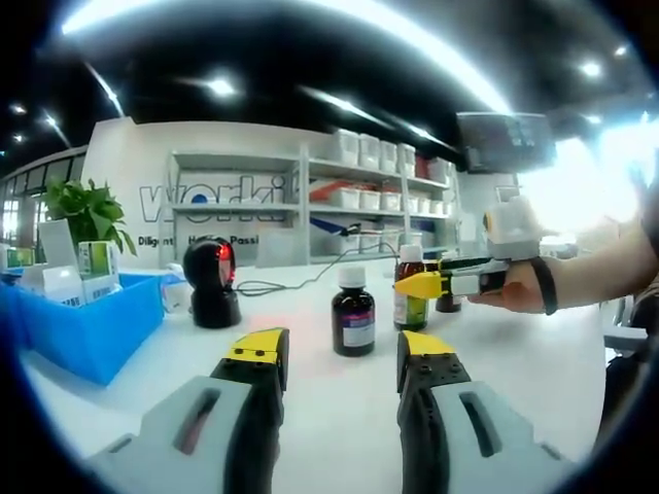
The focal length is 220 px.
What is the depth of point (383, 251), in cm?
275.0
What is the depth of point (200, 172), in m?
2.231
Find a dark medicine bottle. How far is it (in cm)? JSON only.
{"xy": [353, 306], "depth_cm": 21.1}
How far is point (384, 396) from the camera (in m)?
0.134
